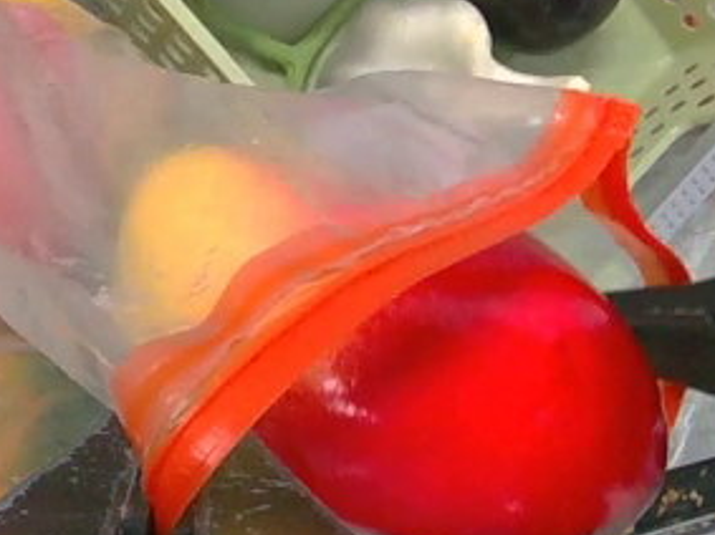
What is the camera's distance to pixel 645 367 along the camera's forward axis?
0.20 metres

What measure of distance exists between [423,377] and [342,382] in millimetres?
14

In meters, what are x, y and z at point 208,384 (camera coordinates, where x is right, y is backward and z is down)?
(-0.017, -0.109, 0.013)

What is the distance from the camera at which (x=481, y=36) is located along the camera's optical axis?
38.6 cm

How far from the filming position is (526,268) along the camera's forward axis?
18.7cm

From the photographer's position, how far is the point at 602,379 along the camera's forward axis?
0.19m

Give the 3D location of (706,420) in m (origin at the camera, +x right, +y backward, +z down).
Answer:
(0.157, -0.474, 0.069)

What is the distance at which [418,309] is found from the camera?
0.568ft

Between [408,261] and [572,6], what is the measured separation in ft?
0.95

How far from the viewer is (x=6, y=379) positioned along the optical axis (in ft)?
0.85

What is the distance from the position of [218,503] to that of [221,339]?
0.100ft

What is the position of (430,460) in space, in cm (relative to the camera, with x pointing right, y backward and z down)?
(1.2, -17.0, 3.2)

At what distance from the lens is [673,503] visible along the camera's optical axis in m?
0.47

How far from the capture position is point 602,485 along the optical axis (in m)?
0.19

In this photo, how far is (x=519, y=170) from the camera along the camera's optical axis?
15.4cm

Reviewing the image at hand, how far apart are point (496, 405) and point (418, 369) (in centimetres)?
1.5
